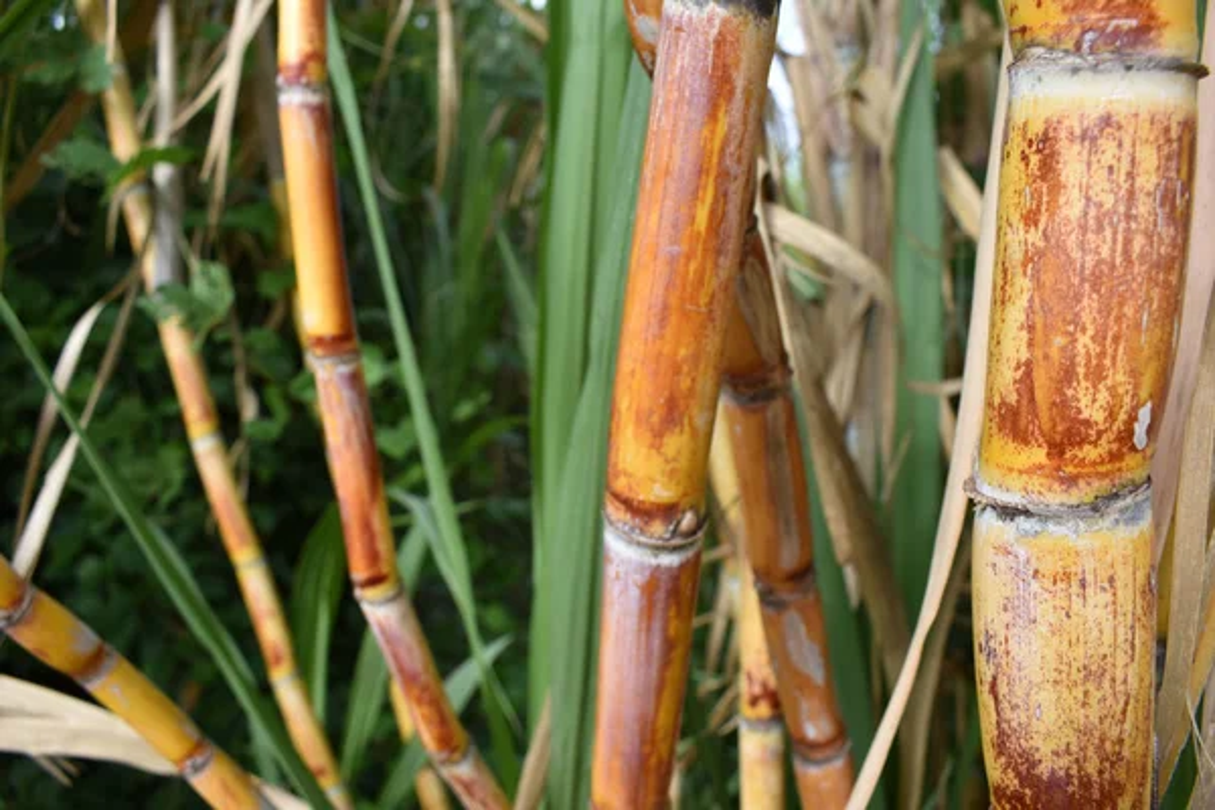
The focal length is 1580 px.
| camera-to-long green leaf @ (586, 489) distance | 706 millimetres. |
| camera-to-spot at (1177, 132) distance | 477 millimetres. |
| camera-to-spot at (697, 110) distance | 526 millimetres. |
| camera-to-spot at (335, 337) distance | 874 millimetres. |
